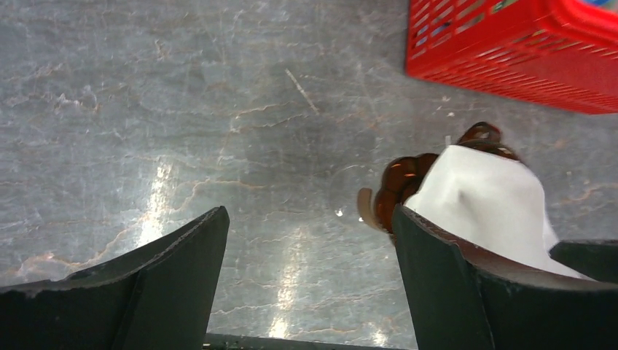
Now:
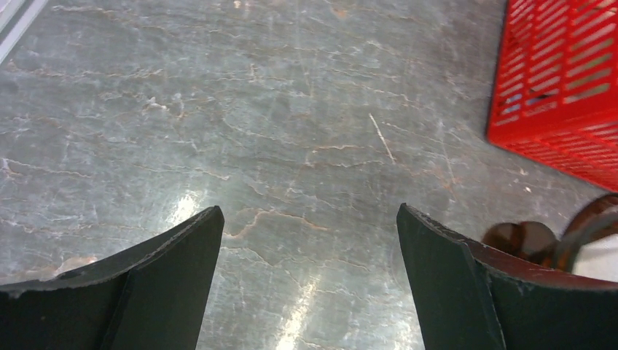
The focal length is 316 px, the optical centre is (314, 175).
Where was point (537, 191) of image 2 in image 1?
[460, 114]
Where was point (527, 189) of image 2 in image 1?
[451, 114]
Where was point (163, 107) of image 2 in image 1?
[76, 102]
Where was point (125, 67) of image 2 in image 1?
[22, 68]
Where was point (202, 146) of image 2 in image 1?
[125, 133]
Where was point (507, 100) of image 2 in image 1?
[419, 32]
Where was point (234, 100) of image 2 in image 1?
[146, 81]
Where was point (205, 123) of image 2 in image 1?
[123, 110]
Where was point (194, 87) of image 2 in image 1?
[102, 76]
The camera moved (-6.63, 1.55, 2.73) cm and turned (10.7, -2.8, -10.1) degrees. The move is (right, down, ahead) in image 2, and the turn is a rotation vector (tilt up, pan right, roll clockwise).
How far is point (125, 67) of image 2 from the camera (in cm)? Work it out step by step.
In image 1: (22, 68)
Lens distortion: small
Without the rotation = (22, 68) rotated by (-10.7, 2.8, 10.1) degrees = (80, 90)
Shift in x = 80 - 125 = -45 px
Pixels from centre = 80 - 314 = -234 px
Depth = (focal length · move right - pixels from centre · move ahead) / shift = (316 · (-6.63) - (-234) · 2.73) / (-45) = (-2095.08 - (-638.82)) / (-45) = -1456.26 / (-45) = 32.4 cm
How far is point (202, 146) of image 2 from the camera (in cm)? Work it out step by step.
In image 1: (125, 133)
Lens distortion: small
Without the rotation = (125, 133) rotated by (-10.7, 2.8, 10.1) degrees = (153, 163)
Shift in x = 153 - 202 = -49 px
Pixels from centre = 153 - 314 = -161 px
Depth = (focal length · move right - pixels from centre · move ahead) / shift = (316 · (-6.63) - (-161) · 2.73) / (-49) = (-2095.08 - (-439.53)) / (-49) = -1655.55 / (-49) = 33.8 cm
